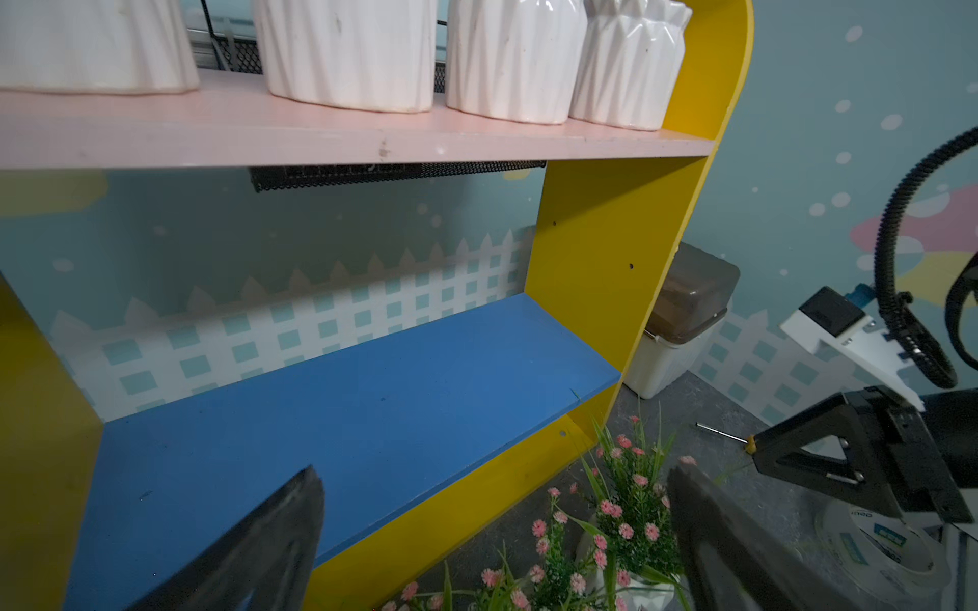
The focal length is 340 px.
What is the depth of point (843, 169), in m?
0.480
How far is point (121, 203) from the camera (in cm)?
37.8
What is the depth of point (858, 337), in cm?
25.6
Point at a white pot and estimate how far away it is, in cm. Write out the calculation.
Location: (348, 54)
Edges: (261, 56), (434, 56)
Size in the image = 434 - 261 = 173 px
Actual size ≈ 8.3 cm
Depth = focal length · actual size / size in the image = 340 · 8.3 / 173 = 16.3 cm
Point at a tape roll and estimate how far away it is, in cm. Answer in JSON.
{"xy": [891, 558], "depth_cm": 38.1}
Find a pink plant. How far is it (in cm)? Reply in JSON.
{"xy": [578, 584], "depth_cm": 23.1}
